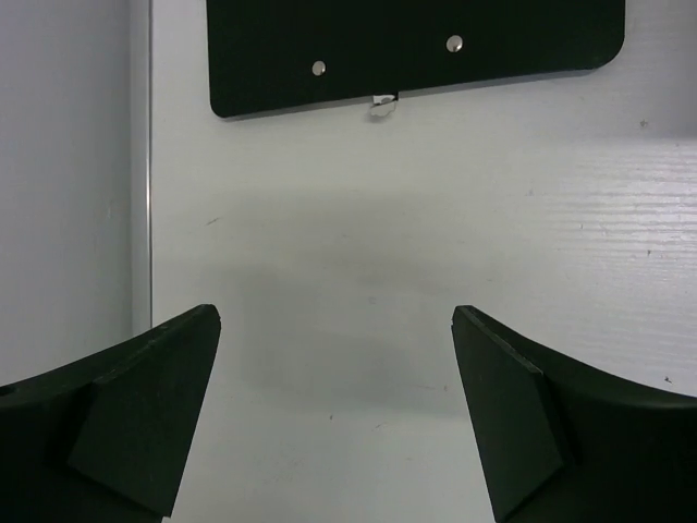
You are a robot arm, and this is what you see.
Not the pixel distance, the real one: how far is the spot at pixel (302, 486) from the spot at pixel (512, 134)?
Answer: roughly 235 millimetres
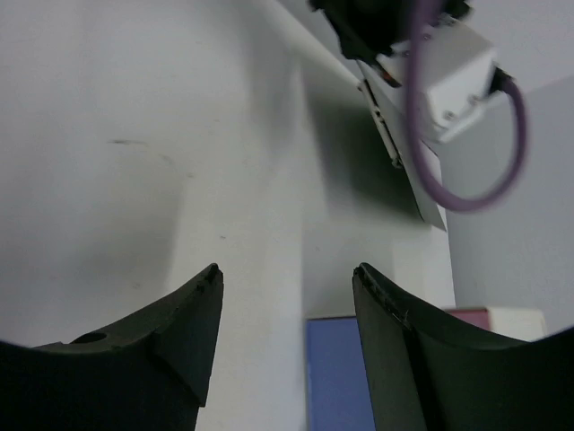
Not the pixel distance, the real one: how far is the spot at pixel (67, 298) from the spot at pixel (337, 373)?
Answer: roughly 205 millimetres
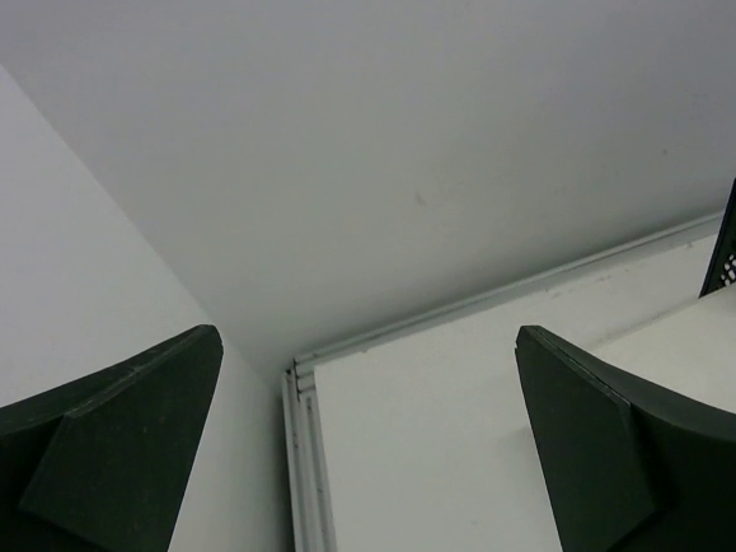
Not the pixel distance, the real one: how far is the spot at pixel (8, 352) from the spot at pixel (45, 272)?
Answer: roughly 97 millimetres
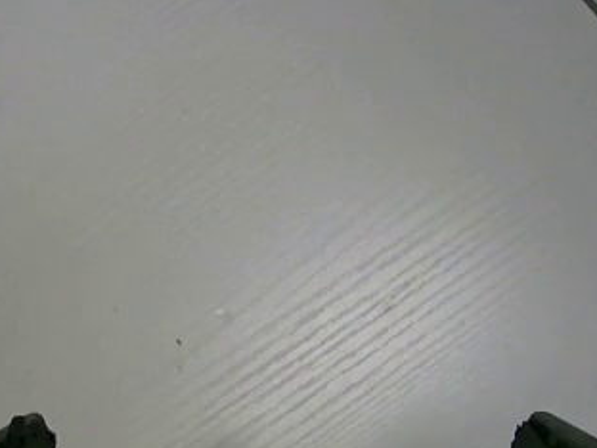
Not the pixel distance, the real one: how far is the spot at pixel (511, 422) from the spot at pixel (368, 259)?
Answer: roughly 73 millimetres
